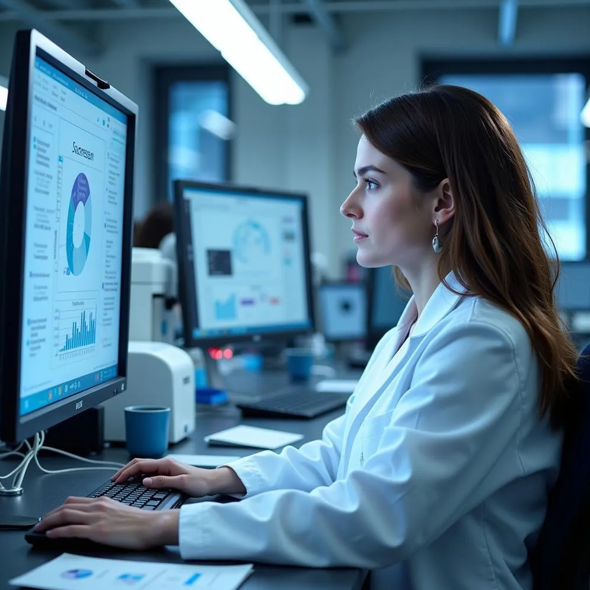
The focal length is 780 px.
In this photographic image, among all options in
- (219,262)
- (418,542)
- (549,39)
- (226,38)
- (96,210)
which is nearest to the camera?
(418,542)

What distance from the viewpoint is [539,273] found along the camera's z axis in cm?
110

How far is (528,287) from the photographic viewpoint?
1080mm

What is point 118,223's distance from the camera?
1239 millimetres

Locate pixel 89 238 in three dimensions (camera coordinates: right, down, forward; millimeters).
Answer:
(-288, -80, 1087)

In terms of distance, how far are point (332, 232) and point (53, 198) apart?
4.95m

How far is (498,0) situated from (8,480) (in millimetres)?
4514

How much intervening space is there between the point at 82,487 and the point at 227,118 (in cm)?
530

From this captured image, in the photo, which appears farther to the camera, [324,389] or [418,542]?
[324,389]

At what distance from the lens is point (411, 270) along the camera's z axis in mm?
1238

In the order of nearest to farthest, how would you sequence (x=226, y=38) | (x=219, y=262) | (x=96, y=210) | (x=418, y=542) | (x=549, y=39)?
(x=418, y=542) < (x=96, y=210) < (x=219, y=262) < (x=226, y=38) < (x=549, y=39)

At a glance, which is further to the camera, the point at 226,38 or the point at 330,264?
the point at 330,264

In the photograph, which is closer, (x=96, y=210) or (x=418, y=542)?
(x=418, y=542)

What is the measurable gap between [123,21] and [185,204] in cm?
460

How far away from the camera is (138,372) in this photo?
1.49 meters

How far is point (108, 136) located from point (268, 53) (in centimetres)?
217

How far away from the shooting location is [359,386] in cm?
135

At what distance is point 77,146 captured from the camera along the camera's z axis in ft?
3.35

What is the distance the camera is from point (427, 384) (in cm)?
95

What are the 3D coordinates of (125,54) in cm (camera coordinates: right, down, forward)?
(-129, -183, 594)

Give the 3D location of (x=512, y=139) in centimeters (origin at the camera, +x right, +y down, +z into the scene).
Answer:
(32, -23, 114)

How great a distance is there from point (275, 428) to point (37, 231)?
0.90 metres

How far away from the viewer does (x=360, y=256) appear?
4.07 ft
